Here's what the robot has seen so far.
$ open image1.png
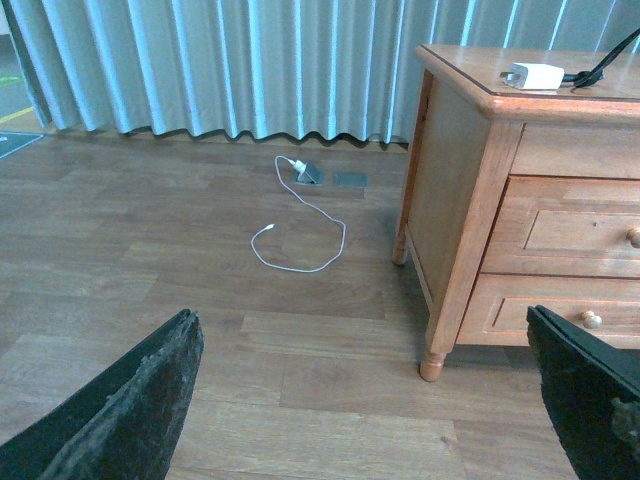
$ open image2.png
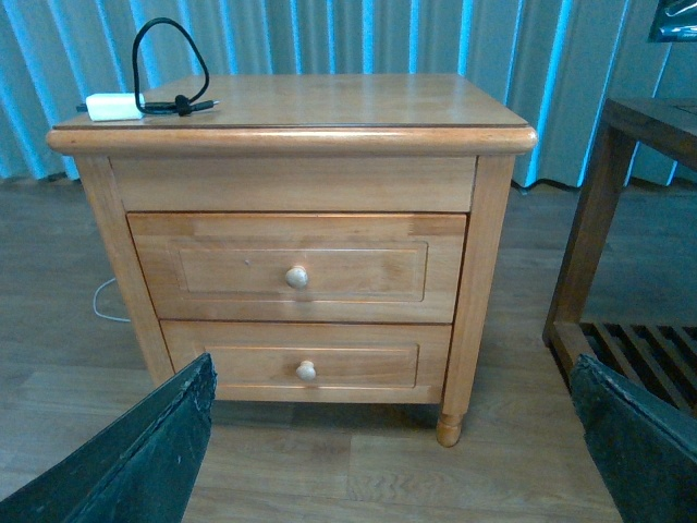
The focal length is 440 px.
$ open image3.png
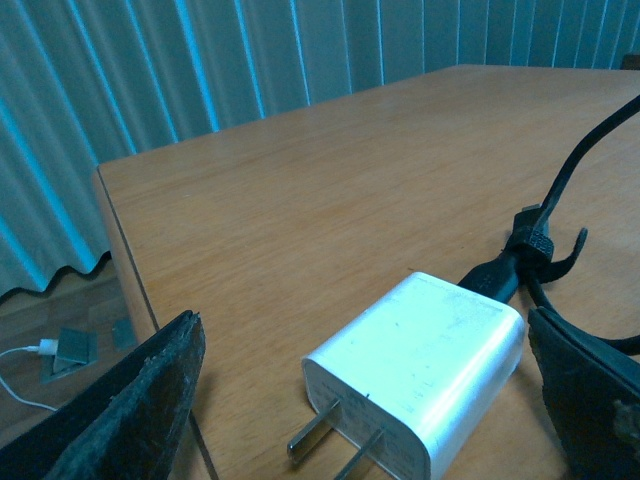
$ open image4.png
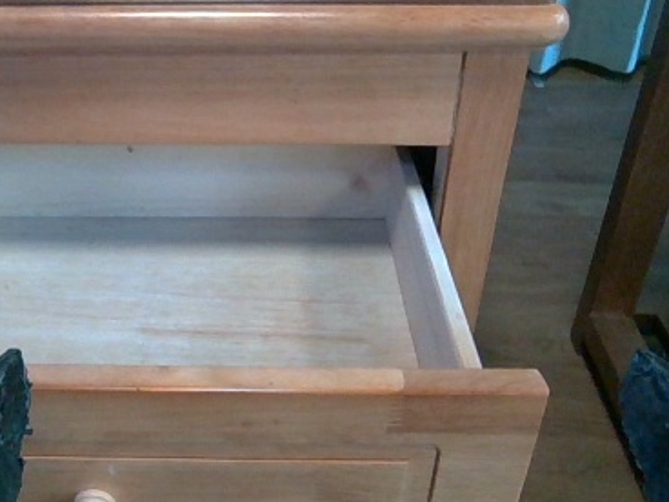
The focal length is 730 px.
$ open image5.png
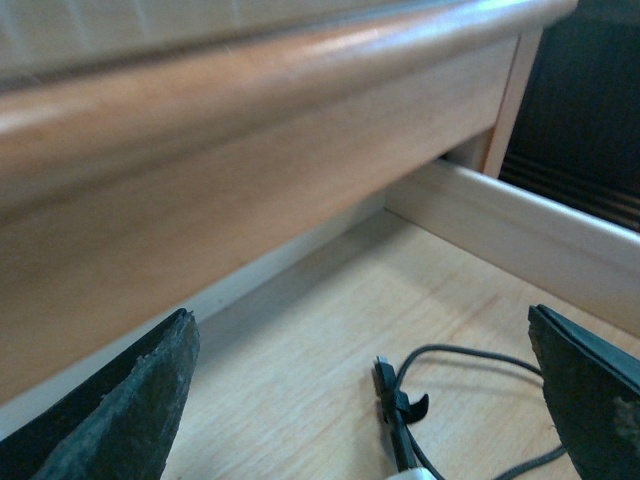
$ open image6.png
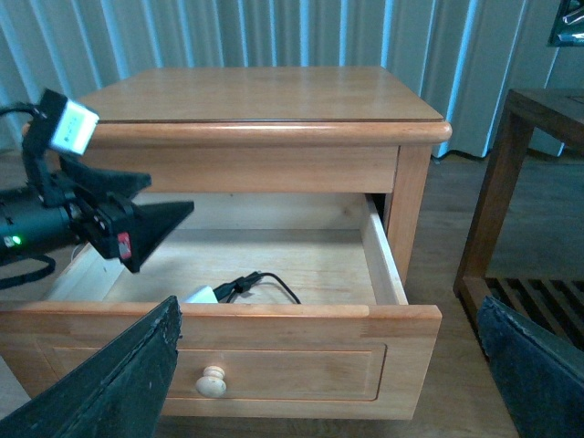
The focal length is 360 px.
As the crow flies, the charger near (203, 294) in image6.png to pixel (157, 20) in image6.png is 1.355 metres.
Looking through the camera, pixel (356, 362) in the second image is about 0.576 metres away.
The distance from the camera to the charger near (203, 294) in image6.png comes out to 0.361 metres.
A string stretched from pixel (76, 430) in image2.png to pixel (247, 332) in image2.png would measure 0.405 metres.
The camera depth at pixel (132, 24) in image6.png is 1.353 metres.
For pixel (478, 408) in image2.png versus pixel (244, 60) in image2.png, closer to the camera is pixel (478, 408) in image2.png.
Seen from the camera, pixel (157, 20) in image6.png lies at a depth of 1.347 metres.
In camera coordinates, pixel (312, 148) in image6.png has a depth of 0.412 metres.
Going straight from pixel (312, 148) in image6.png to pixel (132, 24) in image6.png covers 1.310 metres.
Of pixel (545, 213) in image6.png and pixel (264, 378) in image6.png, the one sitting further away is pixel (545, 213) in image6.png.
